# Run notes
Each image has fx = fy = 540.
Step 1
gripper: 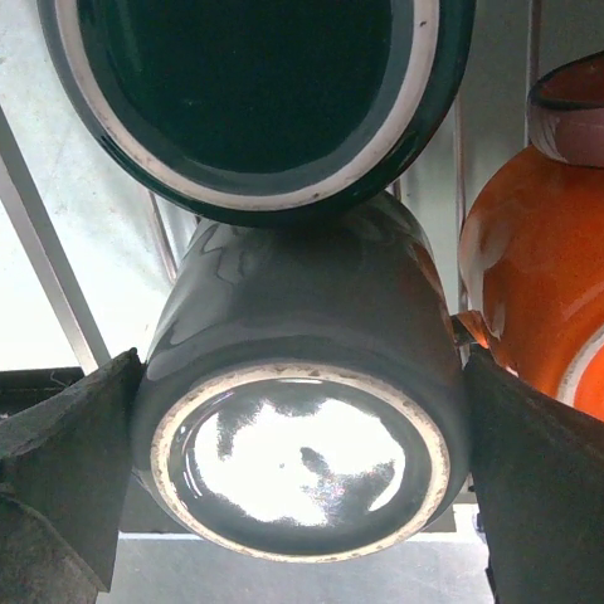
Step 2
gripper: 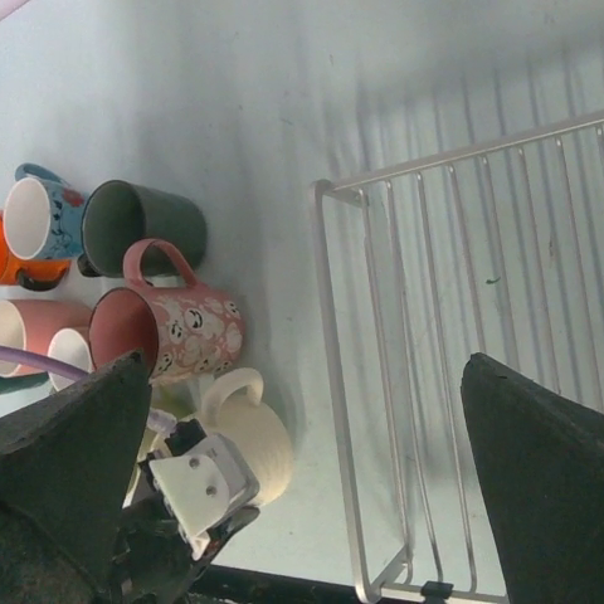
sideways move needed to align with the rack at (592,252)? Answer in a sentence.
Laterally, the rack at (592,252) lies away from the gripper tips by 19.9cm right.

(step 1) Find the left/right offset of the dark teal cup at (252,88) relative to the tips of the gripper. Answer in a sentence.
Centering the tool tip on the dark teal cup at (252,88) calls for a sideways translation of 0.9cm left.

